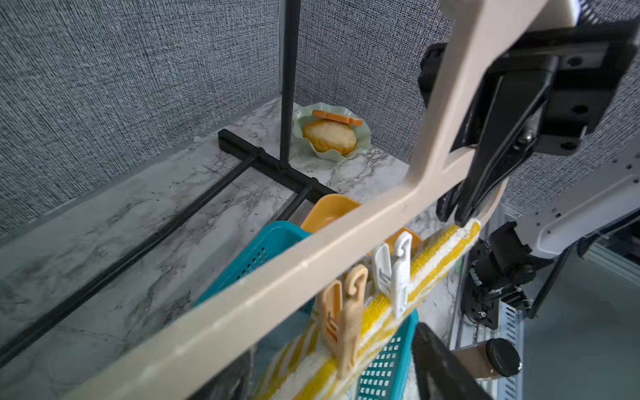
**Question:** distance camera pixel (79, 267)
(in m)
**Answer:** Roughly 0.377m.

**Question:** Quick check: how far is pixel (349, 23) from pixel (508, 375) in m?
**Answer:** Roughly 0.763m.

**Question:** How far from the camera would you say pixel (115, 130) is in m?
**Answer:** Roughly 0.471m.

